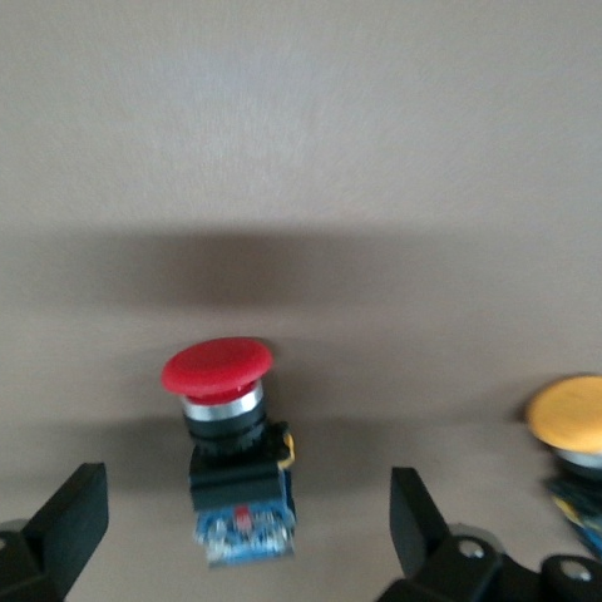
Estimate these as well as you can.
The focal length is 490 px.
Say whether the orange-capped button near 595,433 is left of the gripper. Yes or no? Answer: No
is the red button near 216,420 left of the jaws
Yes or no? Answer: Yes
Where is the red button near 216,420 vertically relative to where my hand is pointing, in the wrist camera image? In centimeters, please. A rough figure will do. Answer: Target offset 2 centimetres up.
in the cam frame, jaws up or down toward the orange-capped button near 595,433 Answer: Go up to aim at the orange-capped button near 595,433.
